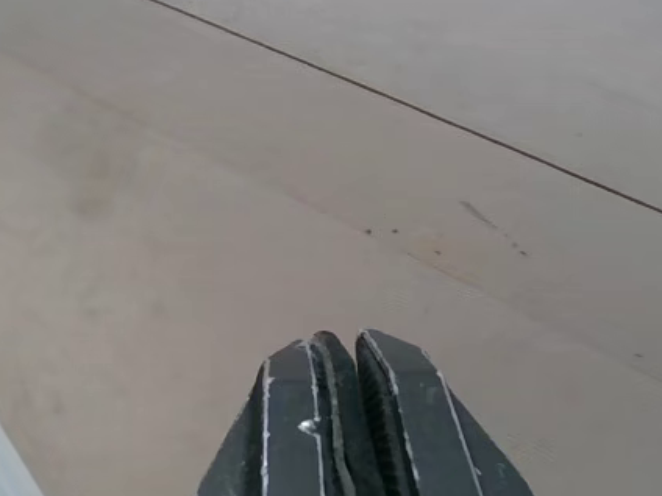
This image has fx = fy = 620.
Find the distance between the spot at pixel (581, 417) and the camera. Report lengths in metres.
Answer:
~0.113 m
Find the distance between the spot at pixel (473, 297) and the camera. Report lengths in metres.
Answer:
~0.127 m
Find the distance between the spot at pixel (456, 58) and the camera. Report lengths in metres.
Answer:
~0.154 m
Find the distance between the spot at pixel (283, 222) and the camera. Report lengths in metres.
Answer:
~0.138 m
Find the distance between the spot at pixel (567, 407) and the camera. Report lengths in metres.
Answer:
~0.115 m
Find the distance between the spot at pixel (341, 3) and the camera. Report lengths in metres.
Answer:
~0.167 m
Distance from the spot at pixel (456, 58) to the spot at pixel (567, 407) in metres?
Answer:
~0.086 m
